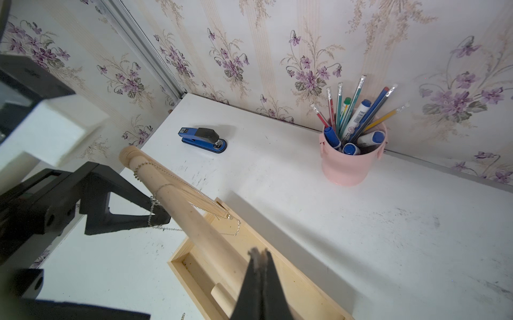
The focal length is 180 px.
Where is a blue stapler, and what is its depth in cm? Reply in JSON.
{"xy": [202, 137], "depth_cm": 47.1}
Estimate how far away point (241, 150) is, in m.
0.484
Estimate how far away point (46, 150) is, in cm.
8.9
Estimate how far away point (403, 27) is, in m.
0.241
